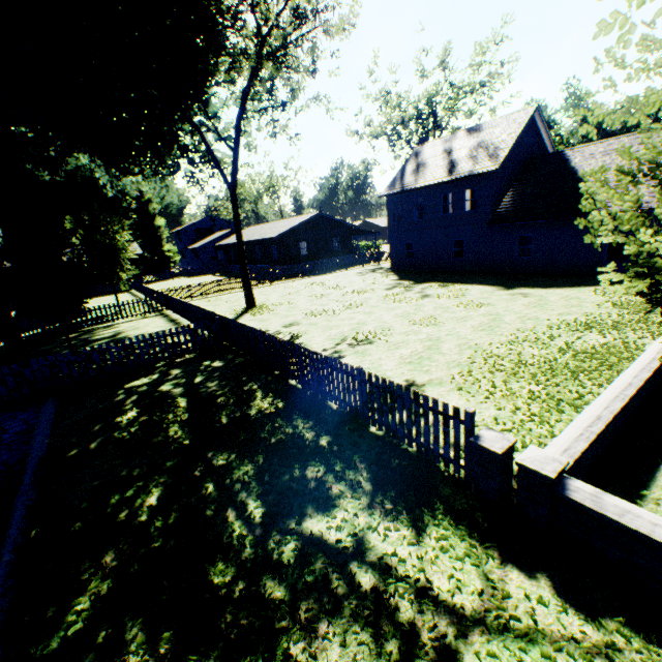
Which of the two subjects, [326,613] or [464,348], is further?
[464,348]

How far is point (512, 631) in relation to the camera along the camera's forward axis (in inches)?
130

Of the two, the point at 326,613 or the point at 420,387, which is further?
the point at 420,387

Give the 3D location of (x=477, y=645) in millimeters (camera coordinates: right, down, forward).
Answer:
(1429, 3076, 3232)

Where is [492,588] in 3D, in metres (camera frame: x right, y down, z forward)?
(1.81, 2.88, 3.71)

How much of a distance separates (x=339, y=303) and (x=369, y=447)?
45.8 feet

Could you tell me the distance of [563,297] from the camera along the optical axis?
50.6 feet

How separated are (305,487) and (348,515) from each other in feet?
3.08

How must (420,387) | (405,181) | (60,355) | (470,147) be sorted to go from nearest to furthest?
(420,387), (60,355), (470,147), (405,181)

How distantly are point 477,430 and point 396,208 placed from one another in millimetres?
27252

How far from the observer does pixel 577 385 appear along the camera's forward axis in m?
7.67

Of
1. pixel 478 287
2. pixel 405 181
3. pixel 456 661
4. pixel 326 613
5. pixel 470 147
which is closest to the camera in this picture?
pixel 456 661

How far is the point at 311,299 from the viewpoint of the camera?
72.6 feet

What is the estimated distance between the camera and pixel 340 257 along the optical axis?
43.4 m

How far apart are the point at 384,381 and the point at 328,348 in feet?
20.0

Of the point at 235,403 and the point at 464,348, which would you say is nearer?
the point at 235,403

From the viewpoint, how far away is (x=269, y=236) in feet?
127

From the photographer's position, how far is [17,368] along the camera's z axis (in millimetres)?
10117

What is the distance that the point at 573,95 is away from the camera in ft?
223

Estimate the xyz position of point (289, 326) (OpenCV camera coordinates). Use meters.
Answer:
(-2.02, -0.22, 15.96)

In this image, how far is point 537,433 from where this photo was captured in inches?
244

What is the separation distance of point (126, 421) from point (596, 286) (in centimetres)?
2101

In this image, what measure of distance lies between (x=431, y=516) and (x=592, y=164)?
25.7 m
